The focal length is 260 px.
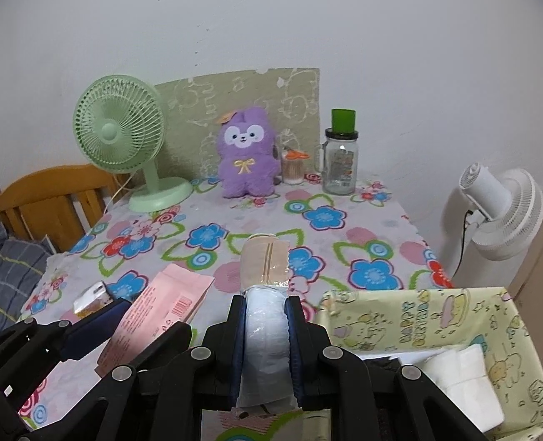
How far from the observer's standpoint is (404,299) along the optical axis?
0.181 meters

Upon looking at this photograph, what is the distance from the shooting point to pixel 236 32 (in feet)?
1.634

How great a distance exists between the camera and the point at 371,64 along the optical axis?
522 mm

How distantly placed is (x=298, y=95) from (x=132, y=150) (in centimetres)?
40.3

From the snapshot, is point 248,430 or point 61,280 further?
point 61,280

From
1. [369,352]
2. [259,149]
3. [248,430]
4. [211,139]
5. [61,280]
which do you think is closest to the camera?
[248,430]

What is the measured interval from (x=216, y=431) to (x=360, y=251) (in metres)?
0.319

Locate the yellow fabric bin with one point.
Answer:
(412, 320)

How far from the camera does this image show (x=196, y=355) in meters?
0.073

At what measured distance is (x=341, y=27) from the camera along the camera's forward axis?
0.479m

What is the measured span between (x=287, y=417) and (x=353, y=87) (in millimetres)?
665

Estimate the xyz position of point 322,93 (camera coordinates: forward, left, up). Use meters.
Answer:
(0.576, -0.128, 0.316)

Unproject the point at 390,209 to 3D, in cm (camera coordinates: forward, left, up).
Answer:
(49.7, -24.8, 2.7)

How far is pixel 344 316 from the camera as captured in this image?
7.67 inches

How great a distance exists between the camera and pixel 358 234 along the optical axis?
0.424 meters

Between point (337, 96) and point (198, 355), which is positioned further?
point (337, 96)

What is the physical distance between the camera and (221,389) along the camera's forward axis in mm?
63

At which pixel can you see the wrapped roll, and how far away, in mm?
[265, 287], 114 mm

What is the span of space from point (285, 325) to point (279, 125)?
0.596 m
